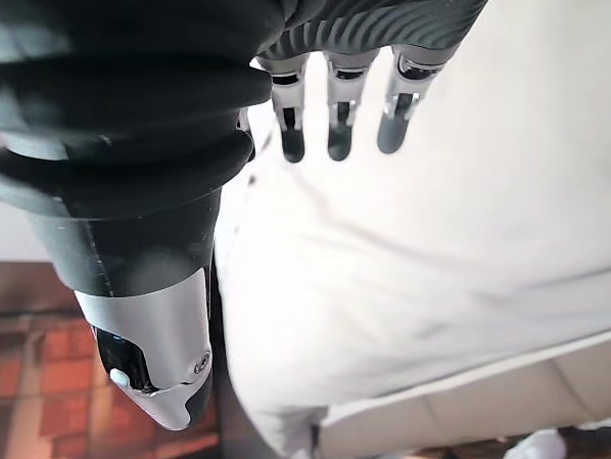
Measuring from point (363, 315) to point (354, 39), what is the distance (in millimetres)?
335

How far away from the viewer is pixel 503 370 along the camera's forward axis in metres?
0.422

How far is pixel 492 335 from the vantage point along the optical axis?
0.344 metres

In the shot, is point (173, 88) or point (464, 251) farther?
point (464, 251)

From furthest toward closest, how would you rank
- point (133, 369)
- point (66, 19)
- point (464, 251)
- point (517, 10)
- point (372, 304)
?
point (372, 304), point (464, 251), point (517, 10), point (133, 369), point (66, 19)

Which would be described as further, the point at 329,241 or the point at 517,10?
the point at 329,241

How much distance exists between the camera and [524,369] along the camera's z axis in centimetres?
40.4

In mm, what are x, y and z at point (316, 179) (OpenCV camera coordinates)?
(14, -67, 428)

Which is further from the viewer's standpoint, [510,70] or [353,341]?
[353,341]

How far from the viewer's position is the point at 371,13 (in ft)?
0.298

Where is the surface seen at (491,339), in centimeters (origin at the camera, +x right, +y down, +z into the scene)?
(20.0, 11.9, 34.8)

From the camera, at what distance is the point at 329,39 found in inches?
4.00

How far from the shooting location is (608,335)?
0.336 m

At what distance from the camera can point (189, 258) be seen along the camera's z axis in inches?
2.33

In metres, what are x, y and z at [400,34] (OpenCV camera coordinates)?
(0.029, -0.060, 0.102)

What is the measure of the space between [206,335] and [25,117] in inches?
2.16

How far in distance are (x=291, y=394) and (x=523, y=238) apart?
0.496 m

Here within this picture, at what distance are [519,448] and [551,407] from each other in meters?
0.070

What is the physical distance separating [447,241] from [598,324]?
0.164 m

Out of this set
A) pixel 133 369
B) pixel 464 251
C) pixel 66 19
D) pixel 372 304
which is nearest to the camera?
pixel 66 19

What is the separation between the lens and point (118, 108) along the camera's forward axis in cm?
4.1

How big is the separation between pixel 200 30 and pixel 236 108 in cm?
1.5

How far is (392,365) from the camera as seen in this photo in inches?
16.86
